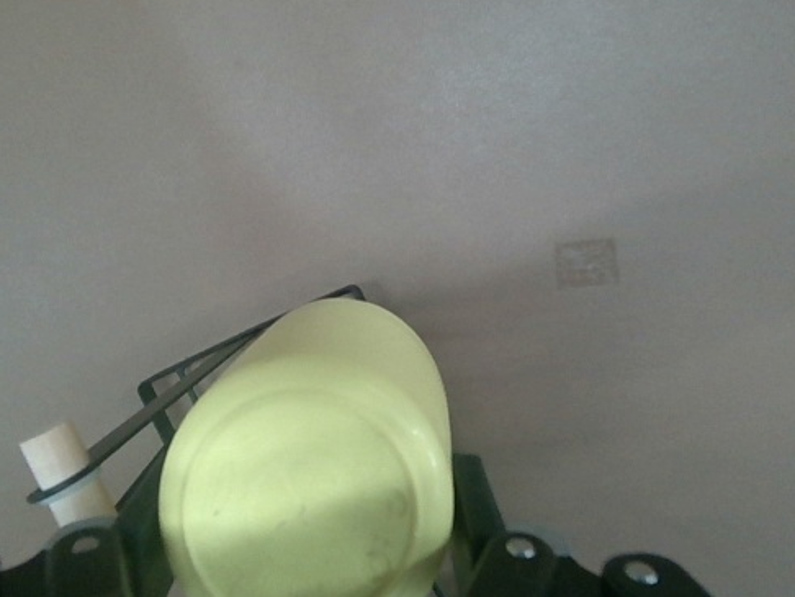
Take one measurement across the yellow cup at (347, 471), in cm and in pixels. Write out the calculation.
True size: about 5.6 cm
Edges: (164, 471), (450, 471)
Size in the image = 450 - 164 = 286 px
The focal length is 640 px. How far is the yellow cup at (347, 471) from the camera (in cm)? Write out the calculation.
Distance = focal length * true size / size in the image = 640 * 5.6 / 286 = 12.5 cm
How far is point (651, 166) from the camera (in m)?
0.31
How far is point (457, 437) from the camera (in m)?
0.33
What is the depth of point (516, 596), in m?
0.10
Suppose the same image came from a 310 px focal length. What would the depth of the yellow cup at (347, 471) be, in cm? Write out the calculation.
Distance = focal length * true size / size in the image = 310 * 5.6 / 286 = 6.1 cm
